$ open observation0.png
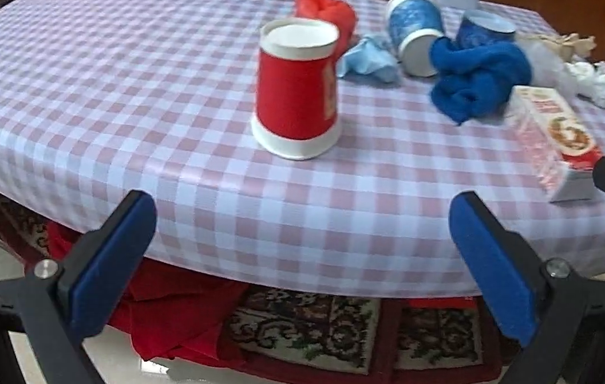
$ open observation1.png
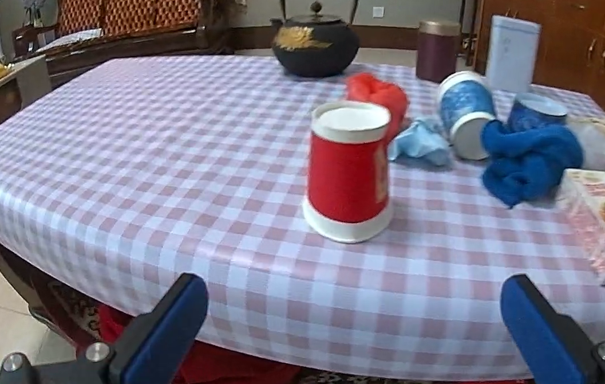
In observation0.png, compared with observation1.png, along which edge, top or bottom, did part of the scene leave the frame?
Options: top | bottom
top
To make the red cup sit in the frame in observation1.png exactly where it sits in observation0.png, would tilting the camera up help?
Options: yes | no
no
